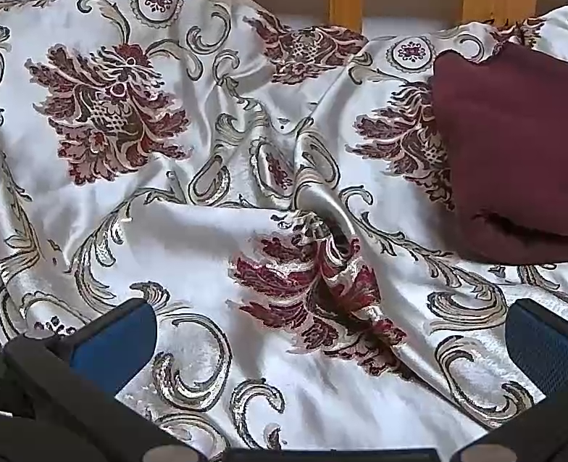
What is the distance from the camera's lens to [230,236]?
37.2cm

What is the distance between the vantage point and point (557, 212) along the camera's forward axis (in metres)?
0.355

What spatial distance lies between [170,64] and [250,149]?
17.6cm

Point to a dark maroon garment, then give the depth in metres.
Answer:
(546, 155), 0.395 metres

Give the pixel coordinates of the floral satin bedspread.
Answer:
(151,195)

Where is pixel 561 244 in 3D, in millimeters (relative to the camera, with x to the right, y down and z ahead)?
(207, 13, 370)

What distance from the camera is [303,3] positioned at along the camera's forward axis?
0.679 m

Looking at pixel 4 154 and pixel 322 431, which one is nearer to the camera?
pixel 322 431

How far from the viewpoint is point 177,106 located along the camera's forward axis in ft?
1.705

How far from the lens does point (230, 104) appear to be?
0.530 metres

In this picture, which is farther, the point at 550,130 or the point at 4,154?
the point at 550,130

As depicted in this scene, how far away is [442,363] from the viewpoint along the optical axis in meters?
0.294

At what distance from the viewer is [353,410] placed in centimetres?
28.0

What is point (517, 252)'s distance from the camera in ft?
1.238

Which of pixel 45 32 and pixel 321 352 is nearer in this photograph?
pixel 321 352

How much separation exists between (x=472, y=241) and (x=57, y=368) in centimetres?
34.1

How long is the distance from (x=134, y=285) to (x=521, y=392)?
0.818 ft

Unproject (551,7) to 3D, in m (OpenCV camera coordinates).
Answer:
(0.396, -0.327, 0.689)

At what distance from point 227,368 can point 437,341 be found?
123 millimetres
